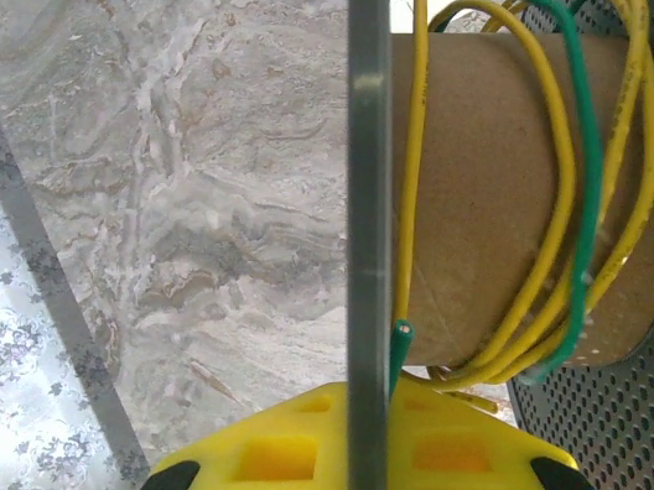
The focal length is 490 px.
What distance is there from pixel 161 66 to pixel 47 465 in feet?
1.22

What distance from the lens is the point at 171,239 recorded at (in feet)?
1.30

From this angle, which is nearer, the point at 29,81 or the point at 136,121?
the point at 136,121

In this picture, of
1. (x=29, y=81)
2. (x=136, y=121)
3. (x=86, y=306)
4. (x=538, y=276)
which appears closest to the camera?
(x=538, y=276)

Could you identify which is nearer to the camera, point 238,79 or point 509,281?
point 509,281

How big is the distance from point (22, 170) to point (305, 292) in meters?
0.29

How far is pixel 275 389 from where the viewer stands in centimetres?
39.2

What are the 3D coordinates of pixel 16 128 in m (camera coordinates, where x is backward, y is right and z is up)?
(-0.439, -0.275, 0.104)

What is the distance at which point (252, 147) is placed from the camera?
348mm

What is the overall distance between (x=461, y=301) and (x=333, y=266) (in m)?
0.25

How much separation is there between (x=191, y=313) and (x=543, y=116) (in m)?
0.36

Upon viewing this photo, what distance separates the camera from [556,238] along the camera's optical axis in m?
0.09

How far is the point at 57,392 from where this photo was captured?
1.599 feet

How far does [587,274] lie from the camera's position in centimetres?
8.8

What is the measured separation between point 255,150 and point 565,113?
0.28 meters

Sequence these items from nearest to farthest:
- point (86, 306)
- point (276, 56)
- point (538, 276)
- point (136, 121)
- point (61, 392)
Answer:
point (538, 276) < point (276, 56) < point (136, 121) < point (86, 306) < point (61, 392)

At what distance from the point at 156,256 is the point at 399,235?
357 mm

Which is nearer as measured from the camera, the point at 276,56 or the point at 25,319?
the point at 276,56

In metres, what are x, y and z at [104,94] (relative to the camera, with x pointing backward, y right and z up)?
(-0.391, -0.177, 0.120)

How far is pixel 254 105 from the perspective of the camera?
33.9cm

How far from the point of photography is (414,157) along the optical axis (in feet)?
0.28

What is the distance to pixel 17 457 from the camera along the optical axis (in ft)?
1.45

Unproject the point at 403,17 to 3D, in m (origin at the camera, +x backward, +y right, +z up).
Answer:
(-0.244, 0.039, 0.117)
